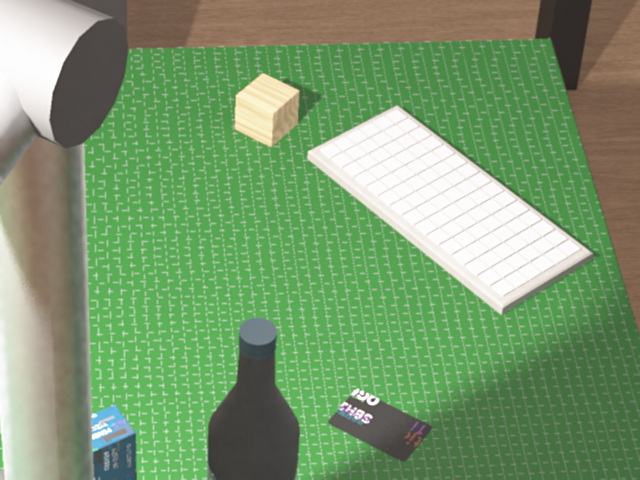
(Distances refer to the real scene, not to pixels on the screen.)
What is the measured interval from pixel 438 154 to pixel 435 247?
0.144 meters

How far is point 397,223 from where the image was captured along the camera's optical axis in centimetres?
215.4

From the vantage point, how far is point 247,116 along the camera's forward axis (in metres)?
2.246

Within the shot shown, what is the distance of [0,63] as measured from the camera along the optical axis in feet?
4.146

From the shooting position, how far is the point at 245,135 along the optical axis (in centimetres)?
226.5

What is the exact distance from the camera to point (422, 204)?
2.175m

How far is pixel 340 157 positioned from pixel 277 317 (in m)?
0.237

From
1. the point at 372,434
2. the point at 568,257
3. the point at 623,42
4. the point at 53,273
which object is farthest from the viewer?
the point at 623,42

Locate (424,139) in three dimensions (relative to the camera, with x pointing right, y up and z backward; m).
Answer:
(0.114, 0.109, -2.252)

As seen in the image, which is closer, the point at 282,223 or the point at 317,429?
the point at 317,429

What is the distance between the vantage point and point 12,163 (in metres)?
1.278

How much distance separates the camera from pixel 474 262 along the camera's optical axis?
2.110 metres

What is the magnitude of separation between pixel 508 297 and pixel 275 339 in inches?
20.00

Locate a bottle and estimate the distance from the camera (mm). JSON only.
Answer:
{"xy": [254, 416], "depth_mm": 1662}

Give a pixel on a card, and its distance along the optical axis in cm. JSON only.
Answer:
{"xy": [380, 425], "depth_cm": 196.2}

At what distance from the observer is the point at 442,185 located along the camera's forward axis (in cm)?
219.4

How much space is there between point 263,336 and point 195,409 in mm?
363

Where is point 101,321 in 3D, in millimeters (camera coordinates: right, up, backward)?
(-216, -81, -2046)

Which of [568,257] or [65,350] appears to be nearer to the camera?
[65,350]
